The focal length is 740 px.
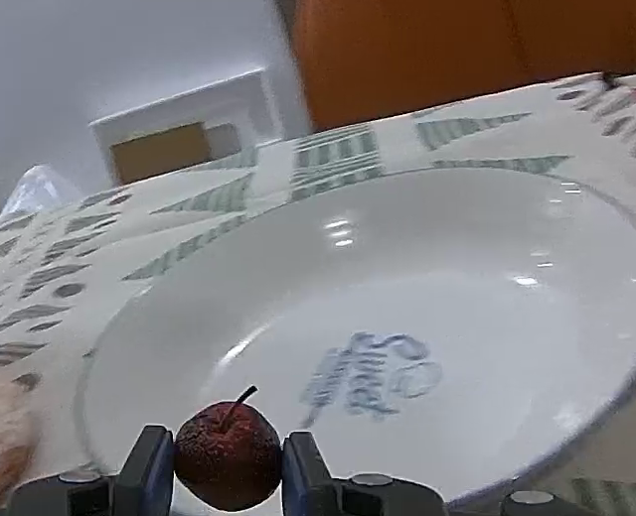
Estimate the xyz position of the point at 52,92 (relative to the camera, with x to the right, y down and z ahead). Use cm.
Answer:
(-67.5, -43.0, 178.9)

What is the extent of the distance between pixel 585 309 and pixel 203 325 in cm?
15.6

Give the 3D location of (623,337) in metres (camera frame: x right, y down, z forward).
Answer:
(0.093, 0.024, 0.212)

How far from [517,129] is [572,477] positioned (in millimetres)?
286

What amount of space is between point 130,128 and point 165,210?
1371mm

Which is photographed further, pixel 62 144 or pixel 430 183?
pixel 62 144

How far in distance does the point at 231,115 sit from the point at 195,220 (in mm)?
1354

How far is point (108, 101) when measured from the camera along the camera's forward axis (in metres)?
1.797

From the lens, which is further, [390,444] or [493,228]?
[493,228]

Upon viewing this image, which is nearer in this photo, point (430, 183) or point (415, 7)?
point (430, 183)

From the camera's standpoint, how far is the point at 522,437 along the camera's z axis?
0.221 m

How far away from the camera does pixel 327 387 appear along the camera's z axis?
0.277 meters

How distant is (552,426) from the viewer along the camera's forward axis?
209 millimetres

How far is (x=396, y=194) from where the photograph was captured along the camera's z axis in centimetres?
33.7

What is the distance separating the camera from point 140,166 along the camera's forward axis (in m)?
1.825

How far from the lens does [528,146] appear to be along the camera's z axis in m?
0.423

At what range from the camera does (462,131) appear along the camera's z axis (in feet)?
1.562

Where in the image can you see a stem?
[238, 403]
